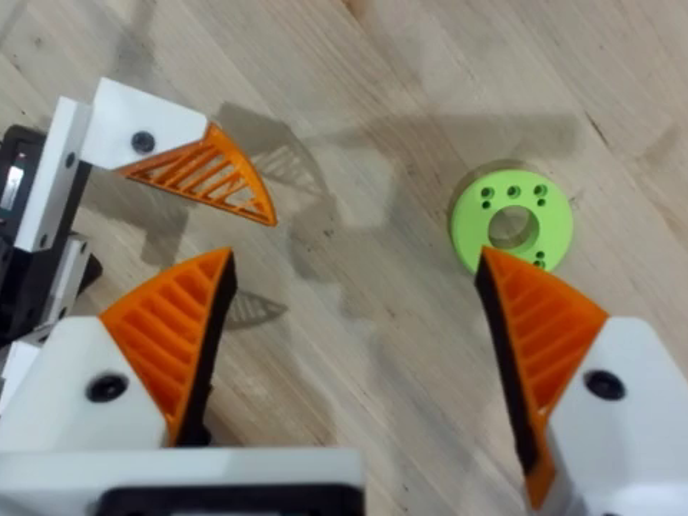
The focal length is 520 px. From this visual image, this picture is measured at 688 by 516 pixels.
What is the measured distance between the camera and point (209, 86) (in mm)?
407

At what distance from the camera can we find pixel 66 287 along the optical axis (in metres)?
0.27

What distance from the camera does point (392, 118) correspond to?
0.40m

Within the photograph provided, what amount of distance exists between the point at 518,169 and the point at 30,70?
389 mm

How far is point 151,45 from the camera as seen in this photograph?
15.89 inches

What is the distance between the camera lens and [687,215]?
1.312 feet

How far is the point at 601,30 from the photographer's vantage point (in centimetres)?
37.6

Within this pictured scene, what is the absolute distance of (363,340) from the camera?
1.455 ft

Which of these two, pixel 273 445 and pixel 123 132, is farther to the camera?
pixel 273 445

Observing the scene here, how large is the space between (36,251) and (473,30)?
321 millimetres

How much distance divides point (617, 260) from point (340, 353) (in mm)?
234

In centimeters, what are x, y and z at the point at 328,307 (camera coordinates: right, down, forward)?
(-1.3, 4.1, 43.9)

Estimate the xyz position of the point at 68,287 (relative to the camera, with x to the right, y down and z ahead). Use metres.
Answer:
(-0.142, 0.015, 0.270)

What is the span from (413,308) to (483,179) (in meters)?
0.12

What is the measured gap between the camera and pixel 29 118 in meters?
0.42

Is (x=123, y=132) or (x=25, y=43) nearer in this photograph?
(x=123, y=132)

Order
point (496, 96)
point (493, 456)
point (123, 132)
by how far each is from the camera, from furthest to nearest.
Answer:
point (493, 456) > point (496, 96) > point (123, 132)

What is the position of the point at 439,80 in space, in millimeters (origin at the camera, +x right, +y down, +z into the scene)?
(72, -133, 392)

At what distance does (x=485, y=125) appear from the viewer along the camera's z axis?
397 millimetres

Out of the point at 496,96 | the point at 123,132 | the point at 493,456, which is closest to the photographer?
the point at 123,132

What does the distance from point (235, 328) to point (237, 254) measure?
6.6 centimetres

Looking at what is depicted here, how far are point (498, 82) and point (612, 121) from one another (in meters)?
0.09

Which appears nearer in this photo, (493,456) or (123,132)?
(123,132)
